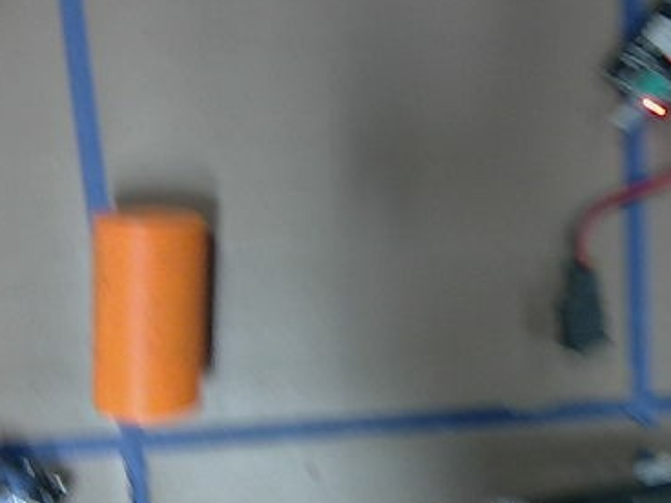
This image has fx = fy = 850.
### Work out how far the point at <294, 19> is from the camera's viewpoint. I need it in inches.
14.5 inches

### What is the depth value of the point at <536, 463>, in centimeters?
39.4 centimeters

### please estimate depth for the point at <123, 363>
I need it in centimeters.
34.7 centimeters

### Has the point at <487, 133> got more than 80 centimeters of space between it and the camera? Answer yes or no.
no

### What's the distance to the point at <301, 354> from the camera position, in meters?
0.390 meters

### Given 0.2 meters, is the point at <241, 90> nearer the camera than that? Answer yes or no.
no

